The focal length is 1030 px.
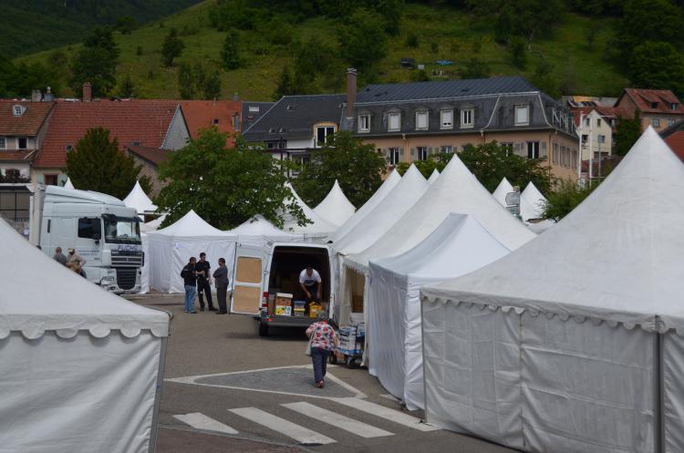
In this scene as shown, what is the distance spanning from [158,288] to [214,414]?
87.7 ft

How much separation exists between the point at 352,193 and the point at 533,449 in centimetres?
5116

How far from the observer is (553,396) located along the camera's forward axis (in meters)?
11.8

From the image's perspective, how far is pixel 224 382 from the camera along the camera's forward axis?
17531 millimetres

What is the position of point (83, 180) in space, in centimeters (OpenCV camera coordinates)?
(-1615, -285, 6419)

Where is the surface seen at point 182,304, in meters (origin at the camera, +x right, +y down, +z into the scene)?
(-5.34, 2.63, 34.47)

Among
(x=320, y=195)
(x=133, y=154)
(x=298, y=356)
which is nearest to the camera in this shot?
(x=298, y=356)

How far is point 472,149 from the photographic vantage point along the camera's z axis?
61.9 meters

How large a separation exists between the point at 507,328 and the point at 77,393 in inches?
232

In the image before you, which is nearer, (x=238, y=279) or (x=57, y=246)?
(x=238, y=279)

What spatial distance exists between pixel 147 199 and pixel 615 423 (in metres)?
44.4

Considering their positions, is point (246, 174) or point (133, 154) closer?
point (246, 174)

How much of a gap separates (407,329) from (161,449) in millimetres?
4808

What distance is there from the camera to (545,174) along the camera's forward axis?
66562mm

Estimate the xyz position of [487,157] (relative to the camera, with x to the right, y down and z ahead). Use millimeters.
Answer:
(8752, -4170, 61844)

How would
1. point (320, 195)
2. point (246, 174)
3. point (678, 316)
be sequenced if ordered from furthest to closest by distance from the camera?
point (320, 195) → point (246, 174) → point (678, 316)

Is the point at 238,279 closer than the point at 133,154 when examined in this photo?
Yes

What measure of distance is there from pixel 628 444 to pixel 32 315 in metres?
6.17

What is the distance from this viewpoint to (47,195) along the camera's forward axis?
1382 inches

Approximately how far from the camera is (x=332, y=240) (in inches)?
1313

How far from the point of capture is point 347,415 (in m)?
14.8

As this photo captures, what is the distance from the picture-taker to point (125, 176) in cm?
6488

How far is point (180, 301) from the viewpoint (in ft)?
119
